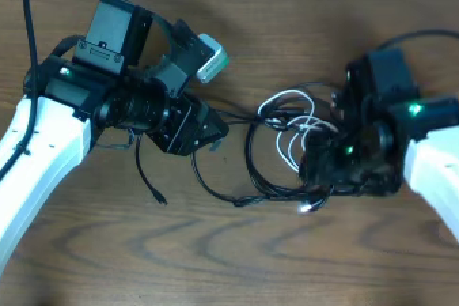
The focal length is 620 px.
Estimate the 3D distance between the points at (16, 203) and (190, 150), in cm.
27.5
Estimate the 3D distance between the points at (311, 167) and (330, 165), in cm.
3.0
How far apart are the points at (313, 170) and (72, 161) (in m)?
0.356
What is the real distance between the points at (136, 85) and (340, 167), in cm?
27.8
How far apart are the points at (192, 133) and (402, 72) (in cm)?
23.1
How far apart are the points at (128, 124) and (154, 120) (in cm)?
2.9
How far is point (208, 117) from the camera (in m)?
0.681
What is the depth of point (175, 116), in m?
0.675
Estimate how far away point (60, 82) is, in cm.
54.5
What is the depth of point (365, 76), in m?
0.676
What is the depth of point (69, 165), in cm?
54.2
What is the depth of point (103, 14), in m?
0.593
